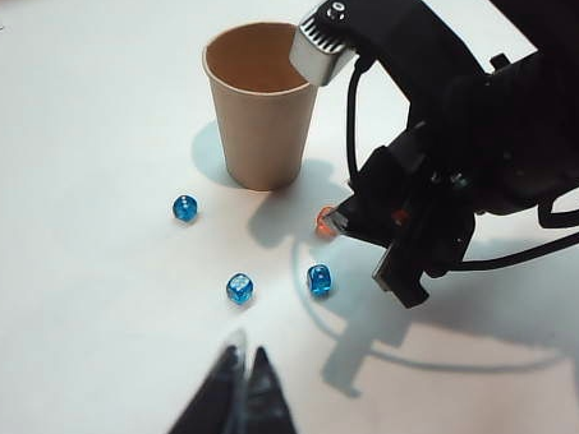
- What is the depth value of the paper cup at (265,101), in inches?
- 12.6 inches
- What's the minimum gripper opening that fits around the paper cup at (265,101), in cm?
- 6.0 centimeters
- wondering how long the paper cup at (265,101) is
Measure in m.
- 0.107 meters
